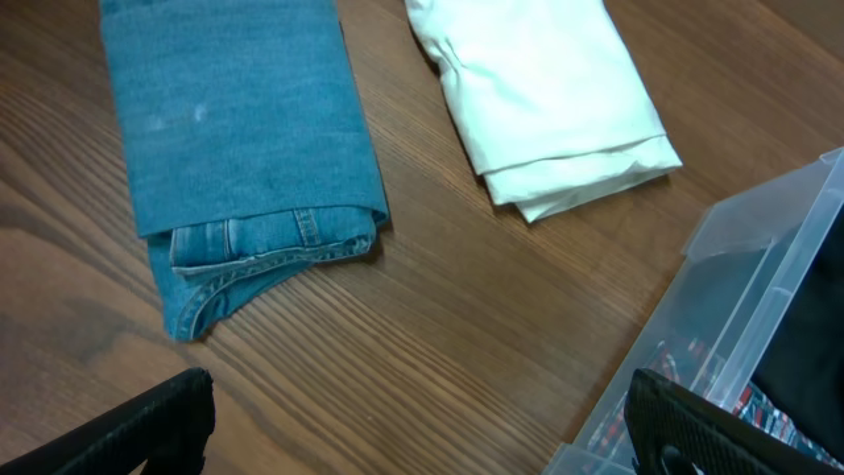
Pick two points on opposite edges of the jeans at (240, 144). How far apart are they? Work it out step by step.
Real size ≈ 17.4 cm
Opposite edges: (127, 175), (362, 112)
Size in the image = √((362 − 127)² + (175 − 112)²) = 243 px
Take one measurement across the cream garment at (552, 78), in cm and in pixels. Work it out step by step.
Real size ≈ 16.7 cm
Opposite edges: (455, 121), (624, 48)
Size in the image = √((624 − 455)² + (121 − 48)²) = 184 px
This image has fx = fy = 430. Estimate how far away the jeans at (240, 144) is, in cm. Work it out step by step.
Distance = focal length × real size ÷ size in the image = 430 × 17.4 ÷ 243 = 30.8 cm
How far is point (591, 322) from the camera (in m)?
0.37
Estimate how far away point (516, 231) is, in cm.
37.7
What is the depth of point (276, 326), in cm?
33.4
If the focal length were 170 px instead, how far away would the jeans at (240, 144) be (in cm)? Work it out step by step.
Distance = focal length × real size ÷ size in the image = 170 × 17.4 ÷ 243 = 12.2 cm
